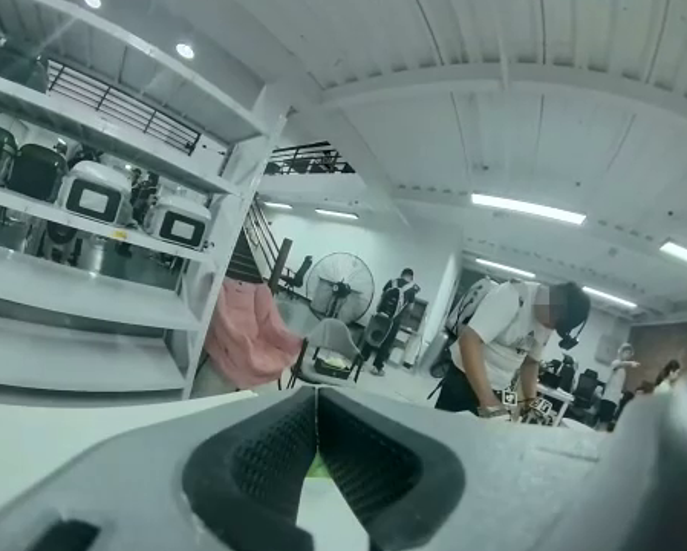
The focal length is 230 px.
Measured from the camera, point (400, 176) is 336.5 cm away.
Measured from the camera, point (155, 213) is 93.0 cm away.
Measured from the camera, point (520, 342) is 108.9 cm away.
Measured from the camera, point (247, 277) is 459.7 cm away.
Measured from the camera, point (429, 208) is 402.1 cm away.
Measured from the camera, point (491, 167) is 230.7 cm away.
